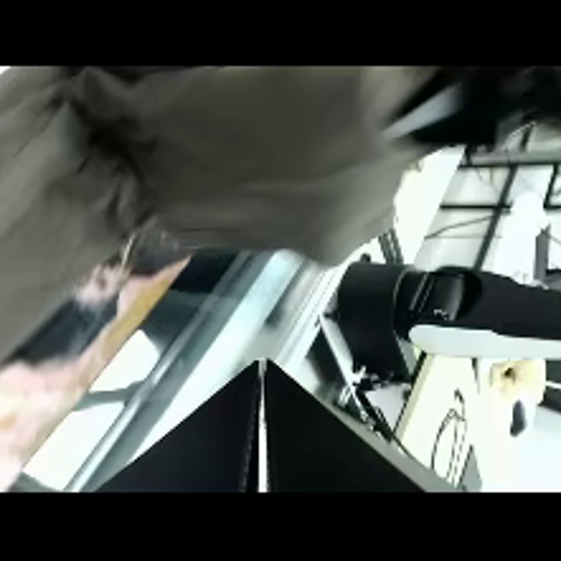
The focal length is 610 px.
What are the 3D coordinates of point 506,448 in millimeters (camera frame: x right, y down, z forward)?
(579, 430, 1571)

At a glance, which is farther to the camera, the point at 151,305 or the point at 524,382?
the point at 524,382

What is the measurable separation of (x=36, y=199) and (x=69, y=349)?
0.11 m

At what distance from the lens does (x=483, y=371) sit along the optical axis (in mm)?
1329

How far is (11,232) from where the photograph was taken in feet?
1.25

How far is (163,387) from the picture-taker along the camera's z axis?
0.52m

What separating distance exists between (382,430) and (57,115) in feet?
2.10

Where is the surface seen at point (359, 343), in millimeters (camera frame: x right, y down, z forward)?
(94, 76, 734)

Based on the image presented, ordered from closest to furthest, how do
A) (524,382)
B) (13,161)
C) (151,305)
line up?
1. (13,161)
2. (151,305)
3. (524,382)

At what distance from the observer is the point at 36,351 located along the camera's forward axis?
1.339 feet

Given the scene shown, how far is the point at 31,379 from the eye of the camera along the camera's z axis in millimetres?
408

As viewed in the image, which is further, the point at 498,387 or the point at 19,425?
the point at 498,387

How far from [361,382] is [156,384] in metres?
0.35

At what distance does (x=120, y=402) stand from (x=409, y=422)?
0.54 meters

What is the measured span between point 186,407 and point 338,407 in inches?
10.80

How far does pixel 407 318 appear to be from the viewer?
677 mm

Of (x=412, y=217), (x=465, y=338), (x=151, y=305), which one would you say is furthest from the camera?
(x=412, y=217)

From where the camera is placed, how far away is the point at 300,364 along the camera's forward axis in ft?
2.18

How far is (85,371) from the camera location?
1.471 ft

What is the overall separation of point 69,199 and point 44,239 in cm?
3.3

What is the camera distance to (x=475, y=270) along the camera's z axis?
693mm

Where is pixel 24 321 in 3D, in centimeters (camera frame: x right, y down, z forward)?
(-16.9, 2.7, 39.5)
